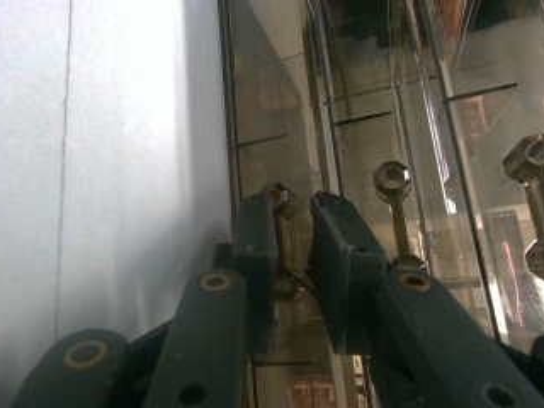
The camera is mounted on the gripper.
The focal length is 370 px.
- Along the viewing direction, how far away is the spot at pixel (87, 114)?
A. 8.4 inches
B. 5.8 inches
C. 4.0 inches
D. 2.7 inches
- D
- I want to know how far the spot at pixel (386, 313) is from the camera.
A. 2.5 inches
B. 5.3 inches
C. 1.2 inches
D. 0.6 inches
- A
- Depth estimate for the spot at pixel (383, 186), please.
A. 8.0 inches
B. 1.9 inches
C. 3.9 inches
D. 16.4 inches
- C
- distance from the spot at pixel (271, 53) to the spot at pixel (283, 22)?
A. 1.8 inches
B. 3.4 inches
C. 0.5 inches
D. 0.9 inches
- C
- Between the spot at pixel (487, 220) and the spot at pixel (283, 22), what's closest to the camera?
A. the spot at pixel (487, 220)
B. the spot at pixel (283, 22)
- A
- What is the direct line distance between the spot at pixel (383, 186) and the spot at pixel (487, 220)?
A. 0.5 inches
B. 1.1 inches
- B
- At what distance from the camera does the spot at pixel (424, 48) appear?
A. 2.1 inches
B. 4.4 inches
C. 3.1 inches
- B
